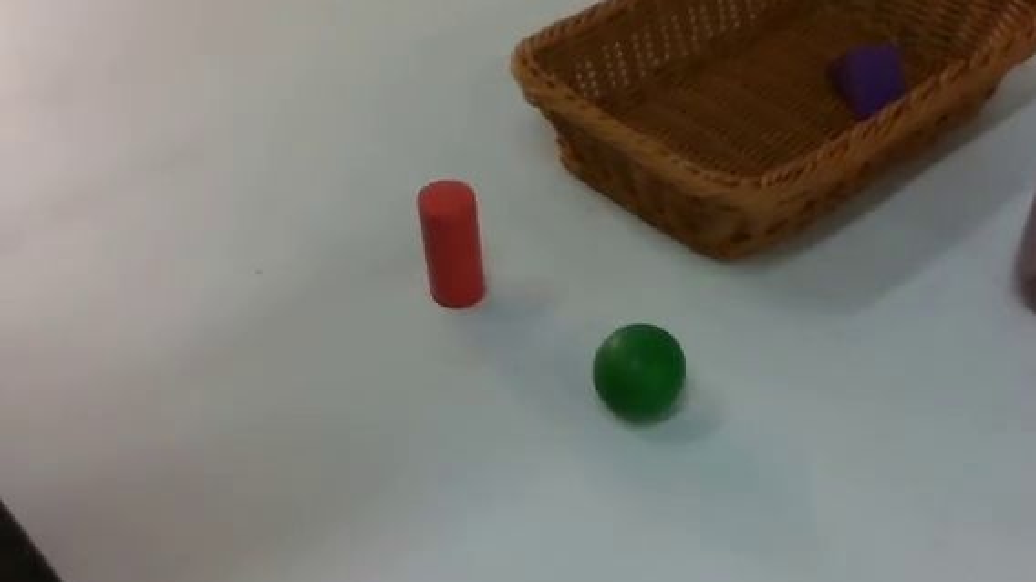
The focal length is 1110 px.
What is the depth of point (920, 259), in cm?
60.2
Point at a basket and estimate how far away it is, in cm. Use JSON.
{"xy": [690, 103], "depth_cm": 69.9}
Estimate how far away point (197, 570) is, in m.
0.472
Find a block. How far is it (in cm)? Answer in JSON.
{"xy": [869, 81], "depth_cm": 67.9}
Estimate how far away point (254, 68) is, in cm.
73.3
